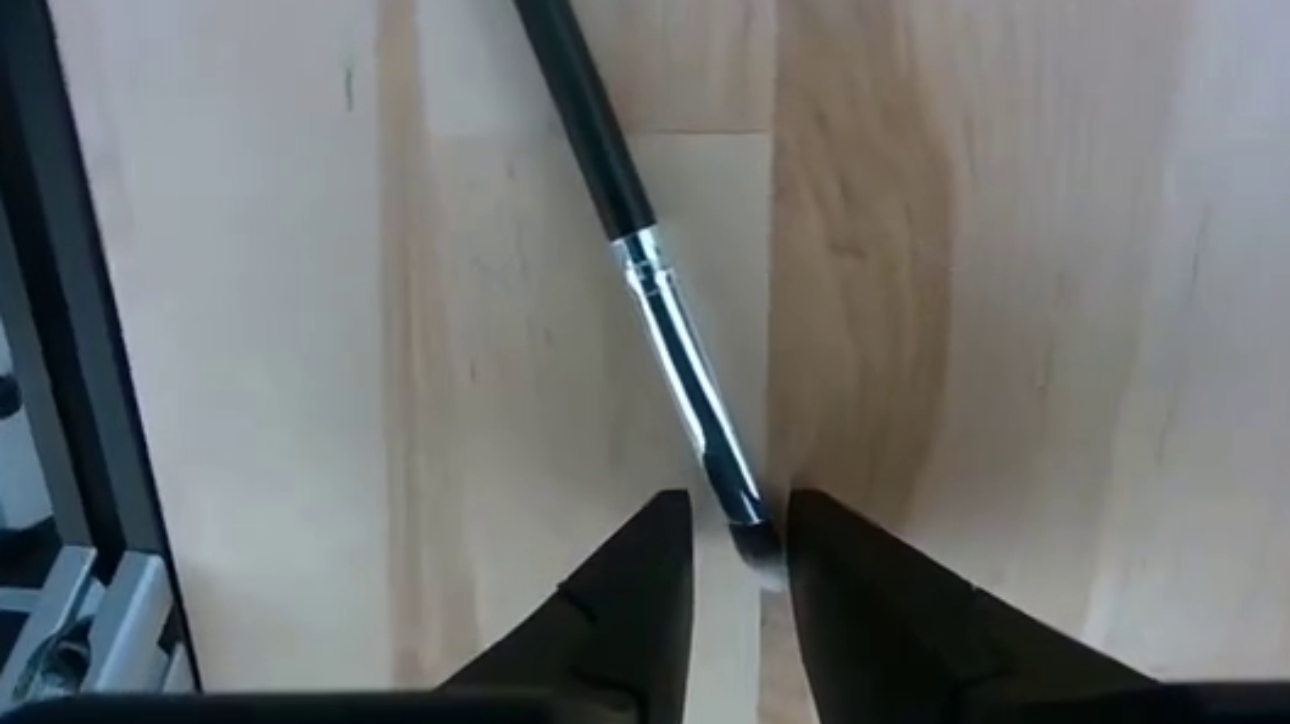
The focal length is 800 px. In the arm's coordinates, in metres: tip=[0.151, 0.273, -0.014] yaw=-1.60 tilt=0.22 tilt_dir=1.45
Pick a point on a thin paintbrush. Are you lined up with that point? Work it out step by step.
Thin paintbrush: pixel (649, 276)
Going straight down, the gripper lands at: (759, 527)
Offset right in the image ≈ -0.014 m
Offset up in the image ≈ 0.035 m
Image right, in the arm's axes = (cos(yaw), sin(yaw)) = (cos(-1.60), sin(-1.60)) = (-0.029, -1.000)
Image up, in the arm's axes = (-sin(yaw), cos(yaw)) = (1.000, -0.029)
Move = offset right × image right + offset up × image up = -0.014 × (-0.029, -1.000) + 0.035 × (1.000, -0.029) = (0.035, 0.013) m
Target = tip + move = (0.151, 0.273) + (0.035, 0.013) = (0.186, 0.286) m
Length of the move = √(0.035² + 0.013²) = 0.037 m
Lined up (within 0.02 m)? 0.037 ≥ 0.02, so no
